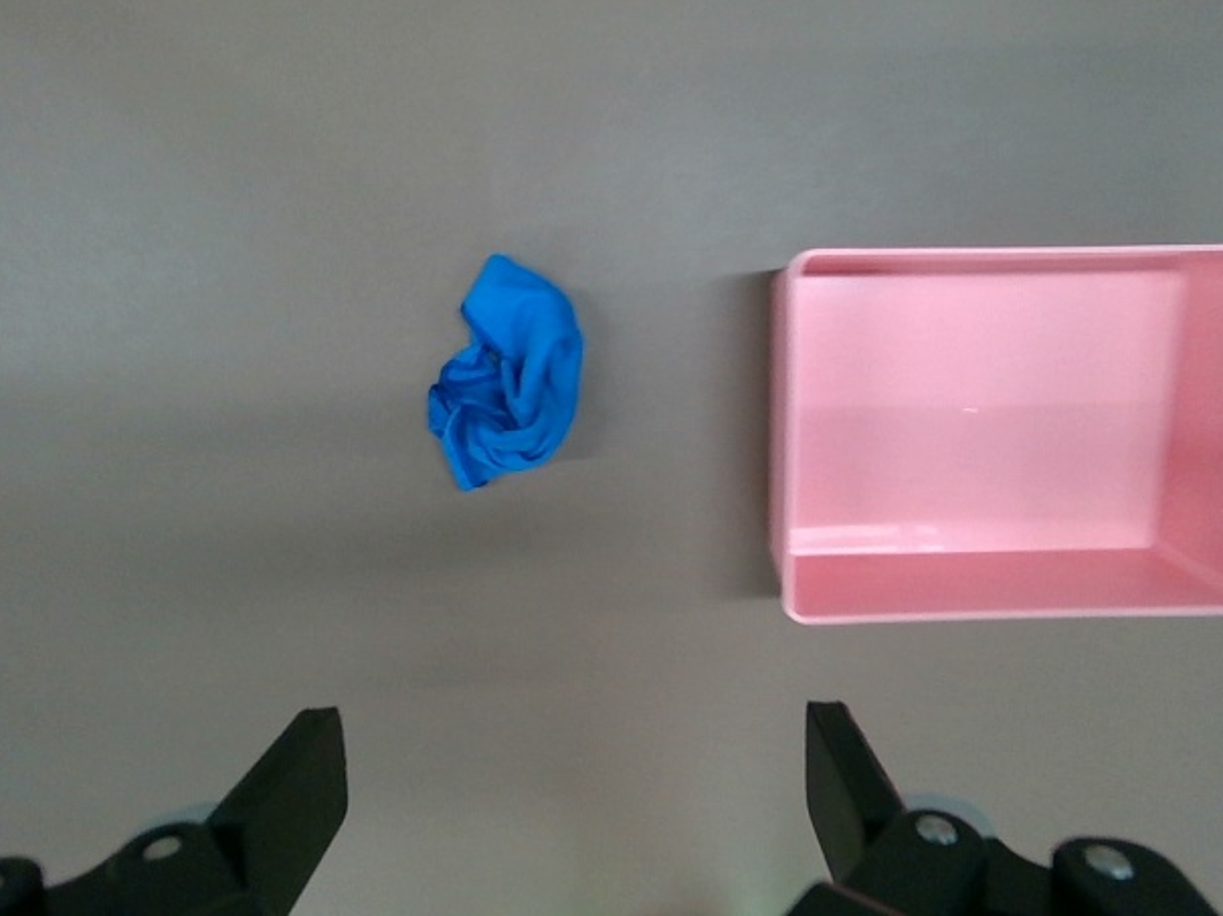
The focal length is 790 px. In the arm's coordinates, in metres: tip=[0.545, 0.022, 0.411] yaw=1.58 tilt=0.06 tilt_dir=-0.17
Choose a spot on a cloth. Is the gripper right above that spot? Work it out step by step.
Cloth: at (504, 399)
Where the gripper would land: (614, 411)
Offset right in the image ≈ -0.079 m
Offset up in the image ≈ 0.013 m
Image right, in the arm's axes = (cos(yaw), sin(yaw)) = (cos(1.58), sin(1.58)) = (-0.009, 1.000)
Image up, in the arm's axes = (-sin(yaw), cos(yaw)) = (-1.000, -0.009)
Move = offset right · image right + offset up · image up = -0.079 · (-0.009, 1.000) + 0.013 · (-1.000, -0.009) = (-0.012, -0.079) m
Goal = tip + move = (0.545, 0.022) + (-0.012, -0.079) = (0.533, -0.057) m
Length of the move = √((-0.012)² + (-0.079)²) = 0.080 m
Lined up (within 0.02 m)? 0.080 ≥ 0.02, so no
